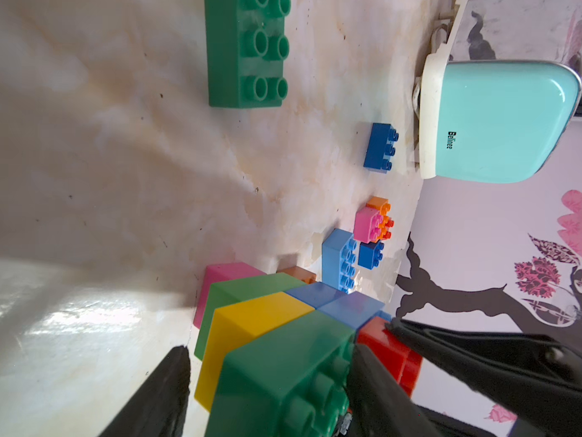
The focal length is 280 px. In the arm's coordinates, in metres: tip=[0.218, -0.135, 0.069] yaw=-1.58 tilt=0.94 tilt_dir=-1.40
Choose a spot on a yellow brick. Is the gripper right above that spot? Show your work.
Yellow brick: at (248, 320)
Going straight down, the gripper lands at: (265, 363)
Error right in the picture: about 0.000 m
Error up in the picture: about 0.014 m
Picture right, in the arm's axes = (cos(yaw), sin(yaw)) = (cos(-1.58), sin(-1.58)) = (-0.009, -1.000)
Picture up, in the arm's axes = (-sin(yaw), cos(yaw)) = (1.000, -0.009)
Move = error right * picture right + error up * picture up = 0.000 * (-0.009, -1.000) + 0.014 * (1.000, -0.009) = (0.014, 0.000) m
Target = tip + move = (0.218, -0.135) + (0.014, 0.000) = (0.232, -0.135) m
Length of the move = sqrt(0.014^2 + 0.000^2) = 0.014 m
Lined up (within 0.02 m)? 0.014 < 0.02, so yes
